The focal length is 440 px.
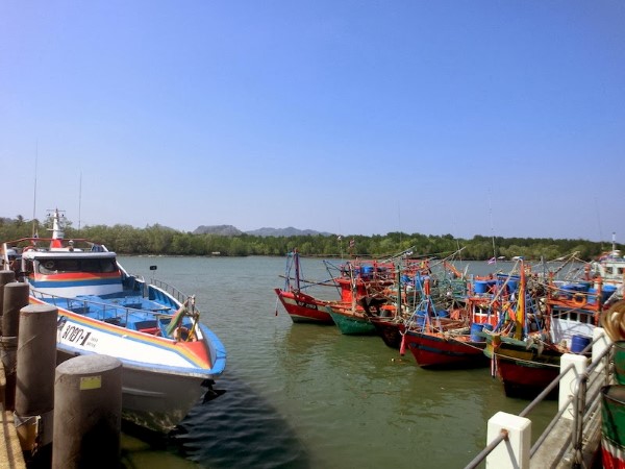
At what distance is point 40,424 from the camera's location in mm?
8555

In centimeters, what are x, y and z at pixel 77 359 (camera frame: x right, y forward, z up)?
(-336, 626, -178)

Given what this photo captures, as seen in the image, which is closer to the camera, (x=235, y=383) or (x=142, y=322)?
(x=142, y=322)

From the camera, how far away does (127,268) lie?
214 feet

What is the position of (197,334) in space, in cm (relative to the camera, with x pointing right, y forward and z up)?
(-290, 1102, -250)

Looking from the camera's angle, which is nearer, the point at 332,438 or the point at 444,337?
the point at 332,438

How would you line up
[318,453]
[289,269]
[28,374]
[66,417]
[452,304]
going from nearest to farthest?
[66,417]
[28,374]
[318,453]
[452,304]
[289,269]

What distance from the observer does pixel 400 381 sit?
1647cm

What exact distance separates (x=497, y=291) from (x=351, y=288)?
10.6 m

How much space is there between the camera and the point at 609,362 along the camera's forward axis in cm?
759

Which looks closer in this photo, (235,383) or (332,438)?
(332,438)

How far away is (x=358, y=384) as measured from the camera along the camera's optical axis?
1611 cm

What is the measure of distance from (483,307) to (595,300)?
15.8ft

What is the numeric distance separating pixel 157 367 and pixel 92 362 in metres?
3.78

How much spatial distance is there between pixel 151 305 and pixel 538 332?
14.2m

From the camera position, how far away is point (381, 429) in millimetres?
12141

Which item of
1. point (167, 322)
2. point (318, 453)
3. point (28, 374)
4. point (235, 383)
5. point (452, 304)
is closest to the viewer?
point (28, 374)

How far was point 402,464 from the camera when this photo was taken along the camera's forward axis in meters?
10.3

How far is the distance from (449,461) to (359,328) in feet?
44.7

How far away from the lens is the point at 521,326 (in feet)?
51.4

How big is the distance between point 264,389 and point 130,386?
5779 millimetres

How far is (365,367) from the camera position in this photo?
18.4m

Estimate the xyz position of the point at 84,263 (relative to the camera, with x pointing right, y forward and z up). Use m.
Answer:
(-7.95, 15.30, -1.00)
